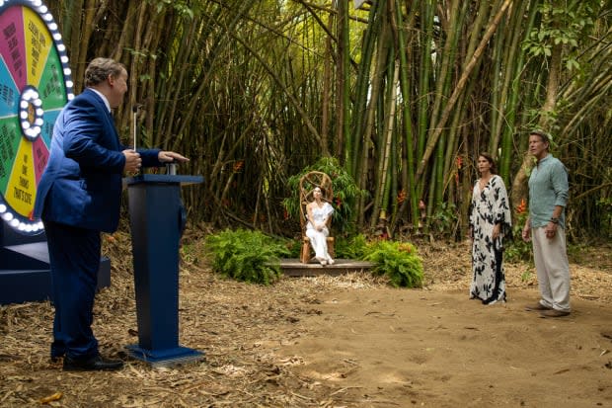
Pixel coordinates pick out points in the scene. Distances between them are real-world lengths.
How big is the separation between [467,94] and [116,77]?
14.5 ft

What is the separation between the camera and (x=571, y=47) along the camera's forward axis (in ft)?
17.8

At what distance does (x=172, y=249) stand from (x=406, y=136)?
4.13m

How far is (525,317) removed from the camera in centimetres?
379

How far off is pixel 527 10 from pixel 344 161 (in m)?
2.25

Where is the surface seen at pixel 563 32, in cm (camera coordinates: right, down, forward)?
(204, -136, 505)

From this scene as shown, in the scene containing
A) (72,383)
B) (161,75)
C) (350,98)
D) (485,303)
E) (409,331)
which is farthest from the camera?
(350,98)

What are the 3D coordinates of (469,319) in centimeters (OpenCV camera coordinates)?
(97, 69, 379)

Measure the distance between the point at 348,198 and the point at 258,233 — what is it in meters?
0.94

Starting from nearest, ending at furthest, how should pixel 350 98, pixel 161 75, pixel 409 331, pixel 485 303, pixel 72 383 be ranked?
pixel 72 383
pixel 409 331
pixel 485 303
pixel 161 75
pixel 350 98

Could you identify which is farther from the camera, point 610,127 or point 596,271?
point 610,127

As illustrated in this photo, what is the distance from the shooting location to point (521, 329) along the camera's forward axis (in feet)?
11.4

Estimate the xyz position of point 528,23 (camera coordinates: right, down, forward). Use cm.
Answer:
(203, -165, 580)

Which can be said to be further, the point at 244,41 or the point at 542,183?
the point at 244,41

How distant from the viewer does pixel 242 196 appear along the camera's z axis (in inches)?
277

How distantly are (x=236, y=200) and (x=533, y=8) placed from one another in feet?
11.5

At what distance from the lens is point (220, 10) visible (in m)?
5.88

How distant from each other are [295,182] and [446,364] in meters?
3.33

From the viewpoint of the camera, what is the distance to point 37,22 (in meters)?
3.58

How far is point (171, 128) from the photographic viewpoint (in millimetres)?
5914

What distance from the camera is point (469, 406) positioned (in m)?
2.20

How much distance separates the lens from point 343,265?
5.34m

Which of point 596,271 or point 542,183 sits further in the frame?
point 596,271
